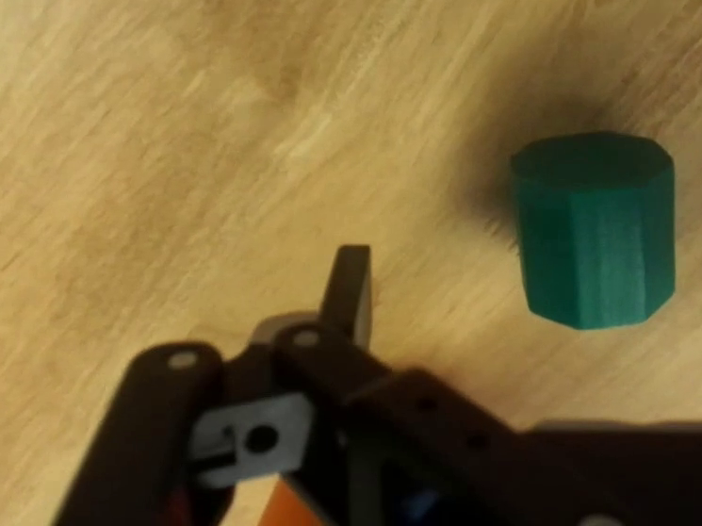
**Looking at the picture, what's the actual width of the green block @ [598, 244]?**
3.7 centimetres

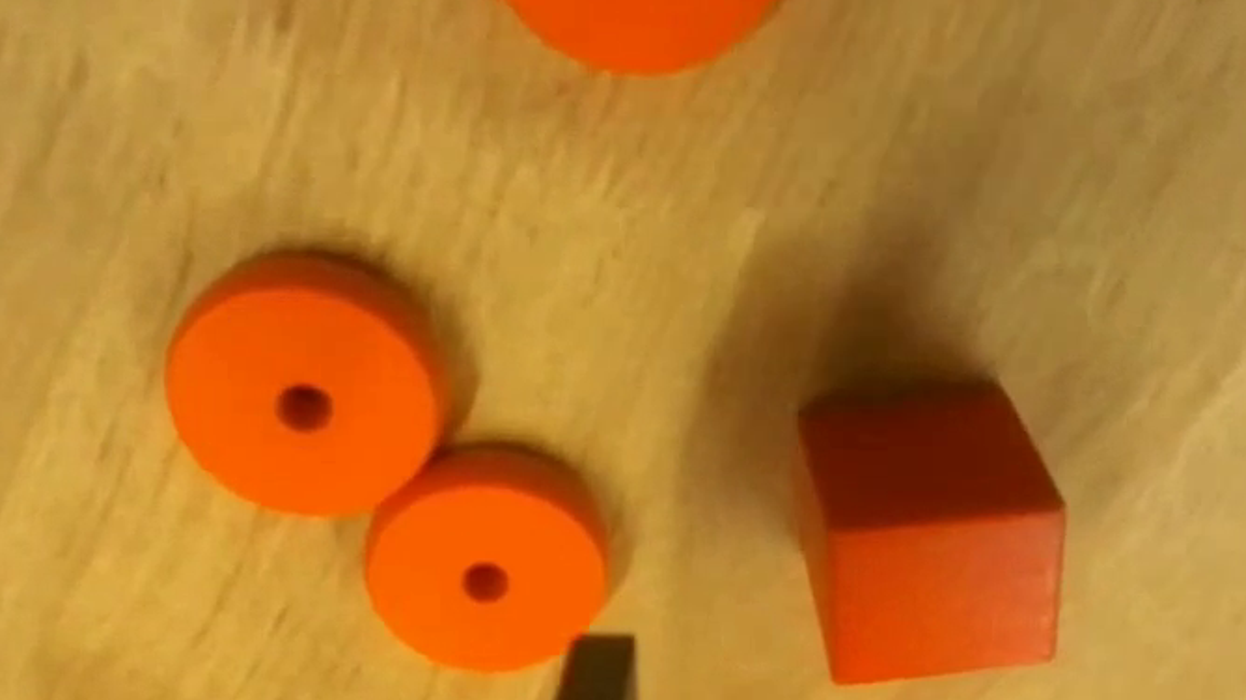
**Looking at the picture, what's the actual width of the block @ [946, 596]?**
3.4 centimetres

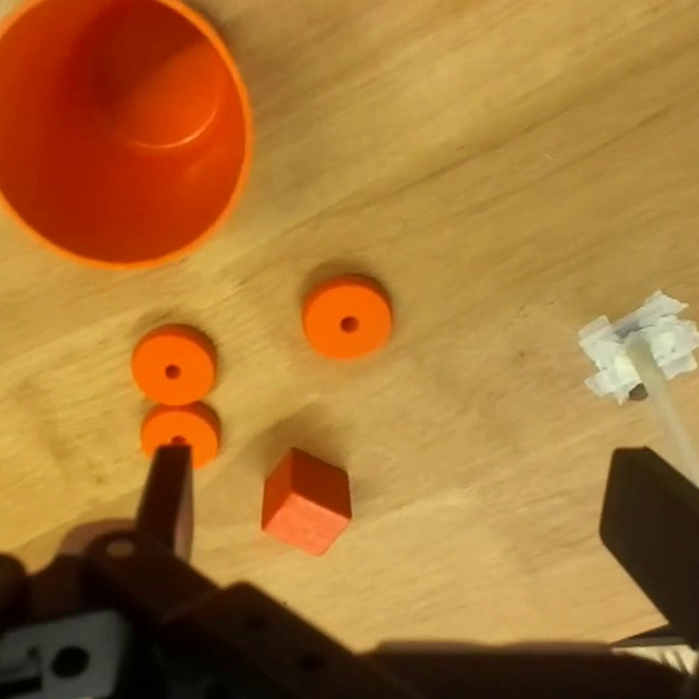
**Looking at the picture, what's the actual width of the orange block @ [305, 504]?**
4.3 centimetres

